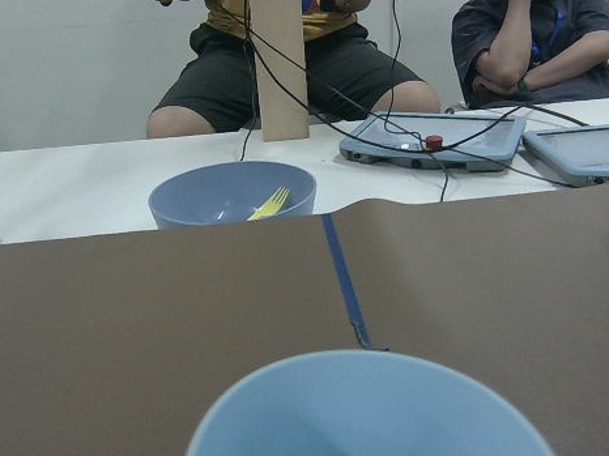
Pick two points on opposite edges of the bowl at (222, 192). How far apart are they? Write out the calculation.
Physical size ≈ 19.6 cm
Opposite edges: (149, 200), (316, 184)
Size in pixels = sqrt((316 - 149)^2 + (200 - 184)^2) = 168 px
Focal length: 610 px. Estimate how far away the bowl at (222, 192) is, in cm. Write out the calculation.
Depth = focal length * physical size / size in pixels = 610 * 19.6 / 168 = 71.2 cm
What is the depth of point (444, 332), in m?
0.43
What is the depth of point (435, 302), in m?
0.46
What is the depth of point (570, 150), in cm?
95.6
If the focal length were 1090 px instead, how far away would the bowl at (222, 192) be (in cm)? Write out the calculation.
Depth = focal length * physical size / size in pixels = 1090 * 19.6 / 168 = 127.2 cm
